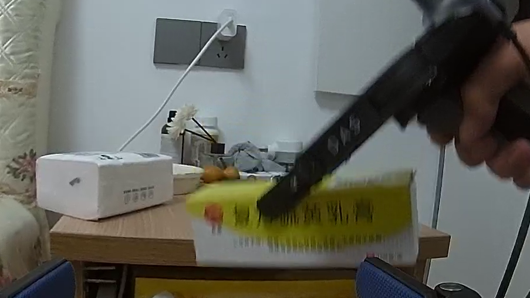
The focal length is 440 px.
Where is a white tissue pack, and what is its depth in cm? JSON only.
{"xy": [78, 185], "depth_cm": 39.5}
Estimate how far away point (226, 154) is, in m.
0.811
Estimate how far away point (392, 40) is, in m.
0.833
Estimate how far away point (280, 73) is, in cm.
82.8
